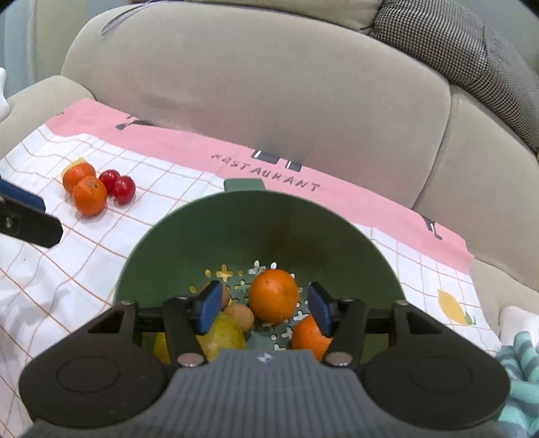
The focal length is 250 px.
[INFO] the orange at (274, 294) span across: 3.9 cm
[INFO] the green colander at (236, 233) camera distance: 21.7 cm
